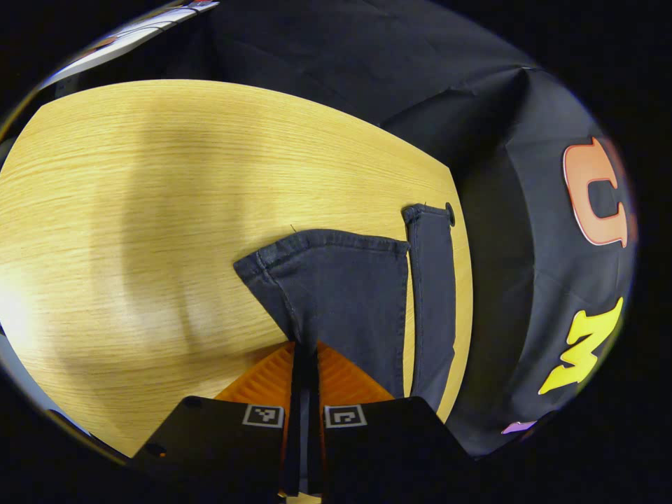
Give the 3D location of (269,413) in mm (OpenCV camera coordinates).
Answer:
(-22, 66, 58)

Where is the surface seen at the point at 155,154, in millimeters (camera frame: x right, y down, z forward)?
(-103, -67, 87)

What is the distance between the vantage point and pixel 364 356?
0.183 metres

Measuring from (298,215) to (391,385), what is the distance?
0.229 m

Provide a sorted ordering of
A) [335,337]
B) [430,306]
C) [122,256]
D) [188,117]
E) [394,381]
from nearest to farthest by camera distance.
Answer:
[122,256]
[188,117]
[335,337]
[394,381]
[430,306]

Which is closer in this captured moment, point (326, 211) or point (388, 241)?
point (326, 211)

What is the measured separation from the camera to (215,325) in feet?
0.357

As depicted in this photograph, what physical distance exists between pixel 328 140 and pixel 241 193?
0.372 ft

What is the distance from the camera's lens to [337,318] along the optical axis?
0.553 ft

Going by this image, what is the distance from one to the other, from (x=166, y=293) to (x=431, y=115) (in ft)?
2.322

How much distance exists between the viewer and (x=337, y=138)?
19.9 cm

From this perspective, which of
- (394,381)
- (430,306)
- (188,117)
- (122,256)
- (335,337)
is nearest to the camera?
(122,256)

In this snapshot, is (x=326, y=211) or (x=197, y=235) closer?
(x=197, y=235)

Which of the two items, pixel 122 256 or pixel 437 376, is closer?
pixel 122 256

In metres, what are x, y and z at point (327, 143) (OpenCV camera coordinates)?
(-0.005, -0.116, 0.188)

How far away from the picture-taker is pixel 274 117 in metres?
0.149

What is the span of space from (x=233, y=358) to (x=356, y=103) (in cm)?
66.7

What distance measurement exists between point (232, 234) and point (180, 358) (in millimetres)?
90

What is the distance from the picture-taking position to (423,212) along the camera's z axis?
290 mm

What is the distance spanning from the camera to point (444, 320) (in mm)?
325

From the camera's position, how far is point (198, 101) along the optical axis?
103mm

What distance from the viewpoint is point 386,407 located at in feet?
0.210

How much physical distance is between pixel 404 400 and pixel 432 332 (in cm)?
25.9
